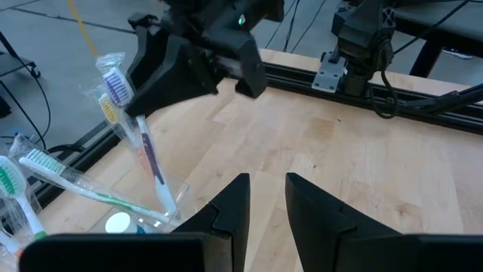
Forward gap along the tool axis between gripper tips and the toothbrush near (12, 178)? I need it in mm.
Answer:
60 mm
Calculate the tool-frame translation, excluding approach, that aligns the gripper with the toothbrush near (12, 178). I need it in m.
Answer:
Left by 0.180 m / down by 0.033 m
